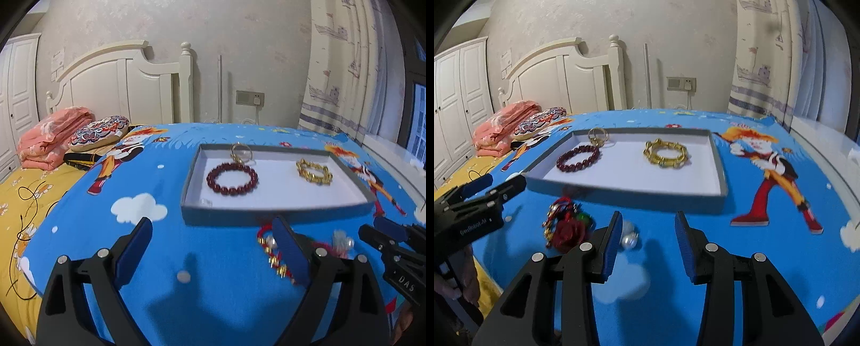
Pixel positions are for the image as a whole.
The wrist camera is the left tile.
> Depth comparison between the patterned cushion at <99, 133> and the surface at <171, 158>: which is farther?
patterned cushion at <99, 133>
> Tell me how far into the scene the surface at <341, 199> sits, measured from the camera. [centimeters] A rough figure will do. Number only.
21
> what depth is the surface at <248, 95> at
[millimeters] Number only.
902
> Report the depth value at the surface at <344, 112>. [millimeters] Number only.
514
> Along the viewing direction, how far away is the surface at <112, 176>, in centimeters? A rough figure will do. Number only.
27
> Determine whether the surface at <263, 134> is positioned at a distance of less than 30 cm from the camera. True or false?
False.
